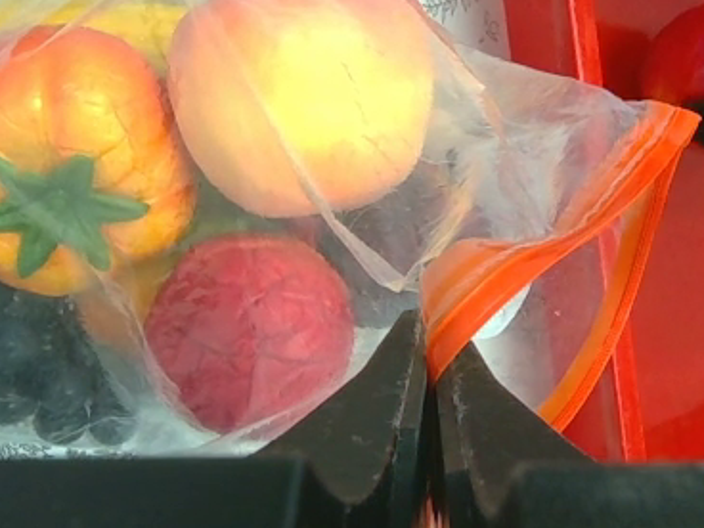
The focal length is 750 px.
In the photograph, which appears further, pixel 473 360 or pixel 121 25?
pixel 121 25

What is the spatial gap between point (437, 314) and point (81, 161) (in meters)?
0.131

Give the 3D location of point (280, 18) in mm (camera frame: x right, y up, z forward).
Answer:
(-20, 69, 211)

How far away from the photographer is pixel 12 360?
260 millimetres

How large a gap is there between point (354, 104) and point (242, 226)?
50 mm

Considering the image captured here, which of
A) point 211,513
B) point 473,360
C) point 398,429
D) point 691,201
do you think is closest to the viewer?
point 211,513

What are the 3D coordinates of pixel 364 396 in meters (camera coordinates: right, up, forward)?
(0.002, -0.017, 0.099)

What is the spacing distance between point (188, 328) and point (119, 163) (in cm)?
5.1

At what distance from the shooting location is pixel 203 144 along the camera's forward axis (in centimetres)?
21.7

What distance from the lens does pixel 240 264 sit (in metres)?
0.229

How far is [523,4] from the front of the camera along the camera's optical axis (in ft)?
1.131

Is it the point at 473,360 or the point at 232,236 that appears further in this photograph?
the point at 232,236

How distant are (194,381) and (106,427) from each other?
0.071 meters

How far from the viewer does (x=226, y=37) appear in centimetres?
20.9

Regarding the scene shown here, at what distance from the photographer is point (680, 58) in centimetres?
35.4

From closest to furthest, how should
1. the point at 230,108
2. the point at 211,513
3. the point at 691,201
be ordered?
the point at 211,513 < the point at 230,108 < the point at 691,201

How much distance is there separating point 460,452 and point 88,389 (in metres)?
0.213

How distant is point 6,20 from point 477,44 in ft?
0.708

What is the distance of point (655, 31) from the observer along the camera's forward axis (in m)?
0.402

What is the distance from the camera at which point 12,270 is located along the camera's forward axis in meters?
0.231

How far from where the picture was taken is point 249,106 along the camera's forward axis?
8.27 inches

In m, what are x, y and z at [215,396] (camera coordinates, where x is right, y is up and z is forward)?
(-0.040, -0.039, 0.229)

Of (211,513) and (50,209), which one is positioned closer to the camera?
(211,513)
